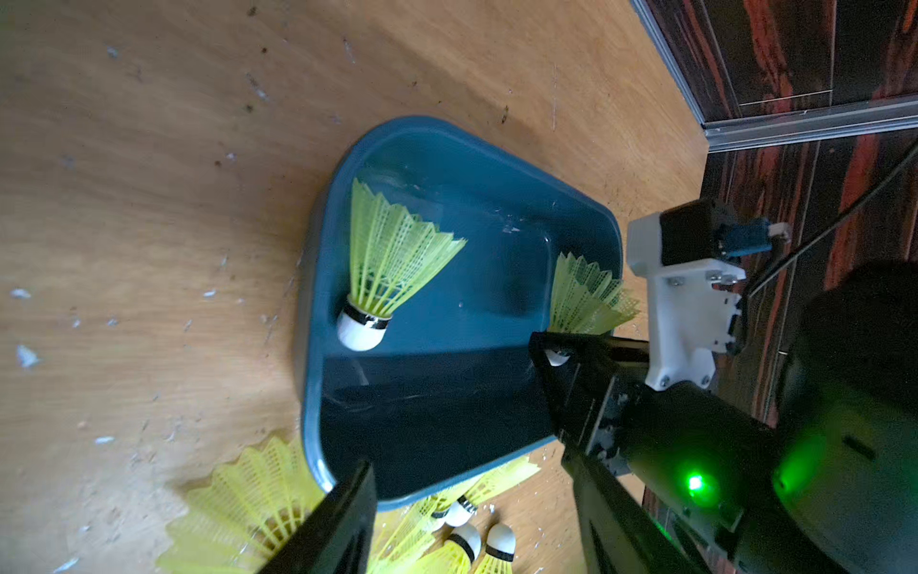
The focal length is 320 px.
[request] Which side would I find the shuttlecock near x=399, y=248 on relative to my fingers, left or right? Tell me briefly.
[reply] For the shuttlecock near x=399, y=248, it's left.
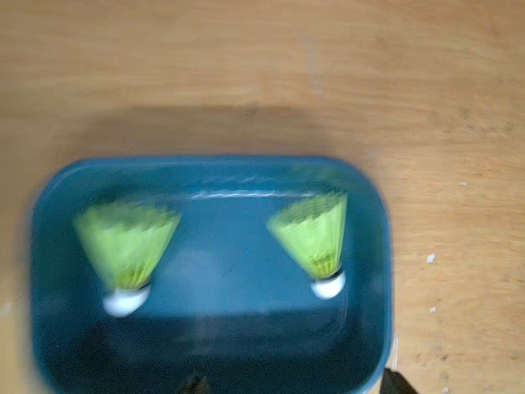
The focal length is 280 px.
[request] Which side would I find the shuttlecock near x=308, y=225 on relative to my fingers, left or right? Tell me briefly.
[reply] For the shuttlecock near x=308, y=225, it's right.
